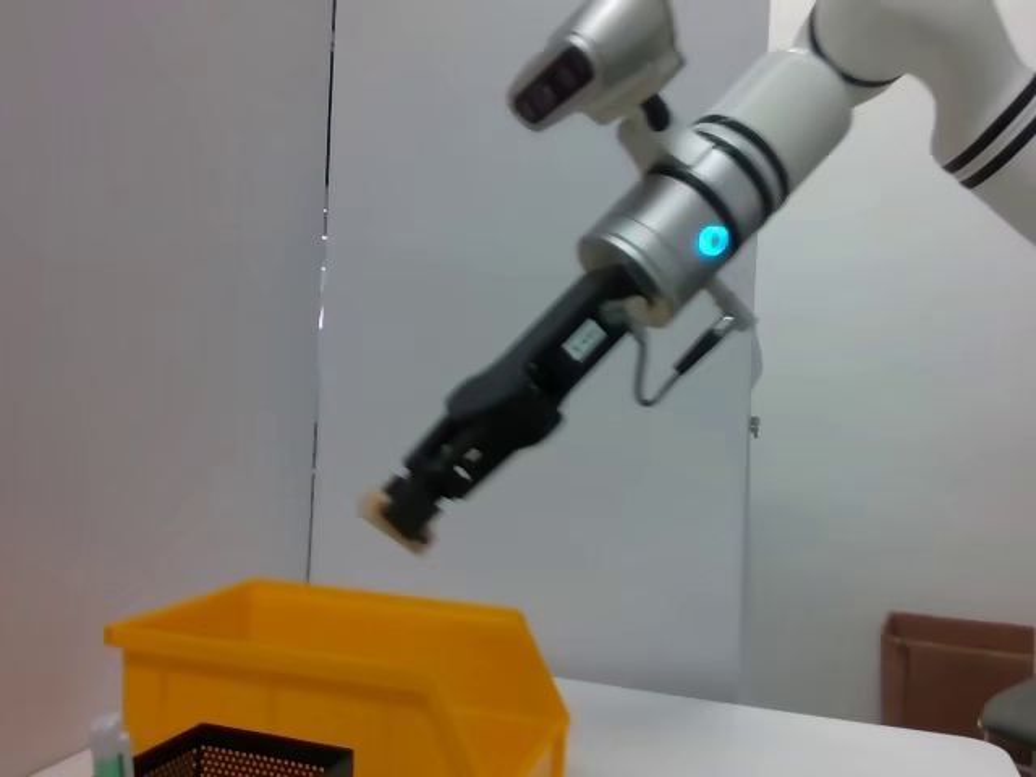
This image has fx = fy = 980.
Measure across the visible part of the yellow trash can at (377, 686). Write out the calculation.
Real size ≈ 24.0 cm
Opposite edges: (124, 656), (563, 708)
Size in the image = √((563 − 124)² + (708 − 656)²) = 442 px
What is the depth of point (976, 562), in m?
2.519
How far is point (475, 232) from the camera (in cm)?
90.5
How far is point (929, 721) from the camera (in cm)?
226.4
